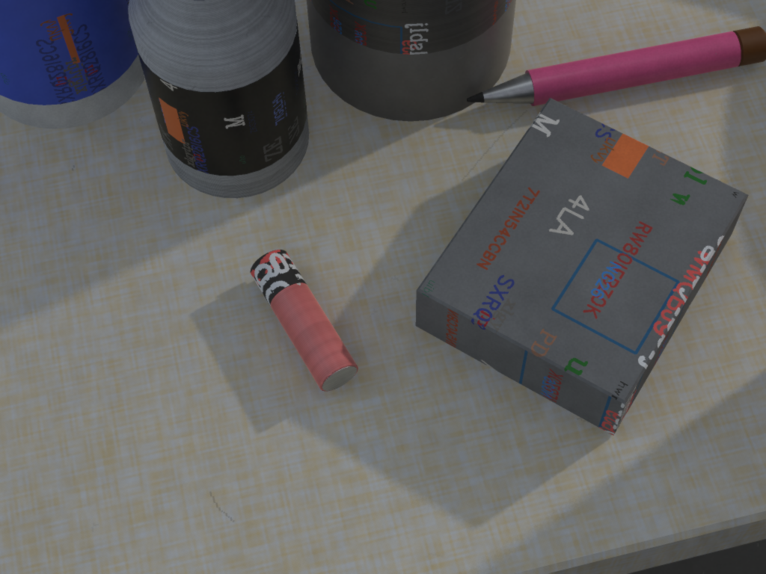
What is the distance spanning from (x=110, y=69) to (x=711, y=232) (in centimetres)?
21.6

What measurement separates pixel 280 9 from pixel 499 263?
10.6 cm

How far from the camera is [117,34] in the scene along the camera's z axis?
47.6 centimetres

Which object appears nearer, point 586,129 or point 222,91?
point 222,91

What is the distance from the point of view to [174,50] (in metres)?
0.418

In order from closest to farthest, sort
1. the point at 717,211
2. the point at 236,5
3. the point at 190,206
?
the point at 236,5 → the point at 717,211 → the point at 190,206

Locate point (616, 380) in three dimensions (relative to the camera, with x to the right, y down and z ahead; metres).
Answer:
(0.072, 0.029, 0.421)

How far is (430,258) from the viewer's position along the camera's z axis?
0.473 meters

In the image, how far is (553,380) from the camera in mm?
434

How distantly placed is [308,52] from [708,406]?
0.198 m

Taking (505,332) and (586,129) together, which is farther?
(586,129)

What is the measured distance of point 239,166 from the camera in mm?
468

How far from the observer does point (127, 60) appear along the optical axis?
491 mm

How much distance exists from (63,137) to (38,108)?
1.5cm

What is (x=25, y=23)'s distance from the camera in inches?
17.60

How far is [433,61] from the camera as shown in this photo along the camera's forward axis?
18.48 inches

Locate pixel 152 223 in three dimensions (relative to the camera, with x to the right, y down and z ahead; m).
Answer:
(-0.081, -0.023, 0.481)
